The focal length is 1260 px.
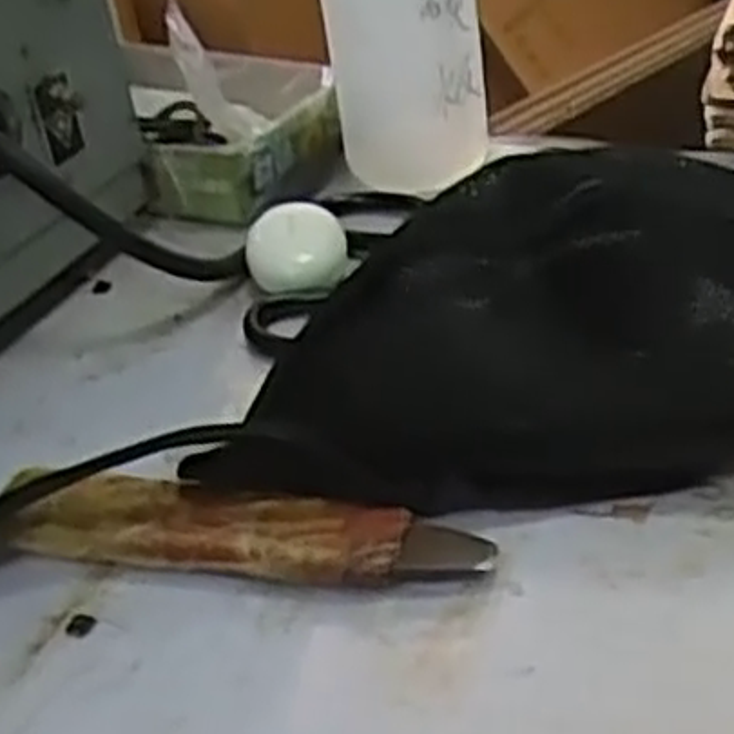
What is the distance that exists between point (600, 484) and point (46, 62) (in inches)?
12.76

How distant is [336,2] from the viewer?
650mm

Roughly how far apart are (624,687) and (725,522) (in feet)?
0.280

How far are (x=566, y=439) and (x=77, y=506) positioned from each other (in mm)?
176

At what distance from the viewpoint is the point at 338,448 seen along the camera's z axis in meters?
0.452

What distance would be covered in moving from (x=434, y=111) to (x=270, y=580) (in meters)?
0.308

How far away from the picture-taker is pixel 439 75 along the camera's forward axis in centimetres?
64.3

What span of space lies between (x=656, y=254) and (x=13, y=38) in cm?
30.4

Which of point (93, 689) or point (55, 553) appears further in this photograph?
point (55, 553)

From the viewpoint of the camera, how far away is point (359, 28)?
64.1 centimetres

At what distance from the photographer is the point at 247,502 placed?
449 mm

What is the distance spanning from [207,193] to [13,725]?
1.083 feet

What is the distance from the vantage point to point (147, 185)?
2.219 ft

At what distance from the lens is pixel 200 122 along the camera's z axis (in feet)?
2.332

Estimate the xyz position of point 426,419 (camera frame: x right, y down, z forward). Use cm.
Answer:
(2.2, 1.9, 45.2)

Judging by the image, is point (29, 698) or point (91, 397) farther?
point (91, 397)

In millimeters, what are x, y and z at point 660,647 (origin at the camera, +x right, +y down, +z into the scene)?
(92, 88, 385)

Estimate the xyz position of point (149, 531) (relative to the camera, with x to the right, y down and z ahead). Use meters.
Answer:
(-0.075, 0.058, 0.447)

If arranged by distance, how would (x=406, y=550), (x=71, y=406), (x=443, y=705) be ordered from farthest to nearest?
(x=71, y=406), (x=406, y=550), (x=443, y=705)

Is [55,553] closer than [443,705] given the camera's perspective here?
No

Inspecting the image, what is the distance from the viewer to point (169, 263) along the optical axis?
0.579 meters

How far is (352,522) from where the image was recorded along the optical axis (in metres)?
0.434

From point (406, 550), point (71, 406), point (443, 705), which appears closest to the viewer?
point (443, 705)
